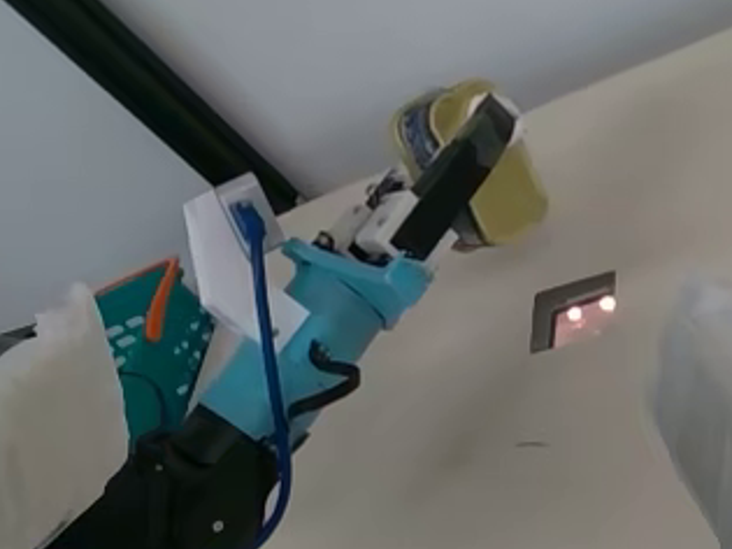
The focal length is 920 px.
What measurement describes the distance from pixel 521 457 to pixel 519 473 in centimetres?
1.1

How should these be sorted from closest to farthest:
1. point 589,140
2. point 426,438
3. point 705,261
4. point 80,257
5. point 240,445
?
point 240,445, point 705,261, point 426,438, point 589,140, point 80,257

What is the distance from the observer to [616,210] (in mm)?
625

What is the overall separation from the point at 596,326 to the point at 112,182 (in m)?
0.610

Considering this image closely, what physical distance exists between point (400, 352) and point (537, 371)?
0.425ft

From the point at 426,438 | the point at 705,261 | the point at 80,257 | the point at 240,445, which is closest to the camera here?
the point at 240,445

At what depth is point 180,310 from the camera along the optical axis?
87.4 cm

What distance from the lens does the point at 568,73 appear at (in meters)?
0.778

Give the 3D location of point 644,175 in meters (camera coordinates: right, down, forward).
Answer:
(0.194, -0.068, 0.627)

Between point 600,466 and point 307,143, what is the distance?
0.500 meters

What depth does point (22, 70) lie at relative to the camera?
90.5 cm

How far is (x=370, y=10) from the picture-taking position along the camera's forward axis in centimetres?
77.9

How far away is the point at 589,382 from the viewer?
1.823ft

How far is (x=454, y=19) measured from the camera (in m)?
0.769

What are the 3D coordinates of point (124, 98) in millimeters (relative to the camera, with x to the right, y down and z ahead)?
(-215, -156, 854)

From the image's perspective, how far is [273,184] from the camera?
3.044 feet

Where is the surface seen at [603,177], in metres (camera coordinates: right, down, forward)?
(0.171, -0.069, 0.652)

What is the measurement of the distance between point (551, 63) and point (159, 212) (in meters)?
0.469

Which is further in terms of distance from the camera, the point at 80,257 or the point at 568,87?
the point at 80,257

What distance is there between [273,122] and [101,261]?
13.44 inches

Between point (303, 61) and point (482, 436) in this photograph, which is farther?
point (303, 61)

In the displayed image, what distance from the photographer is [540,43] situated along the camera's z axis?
765mm
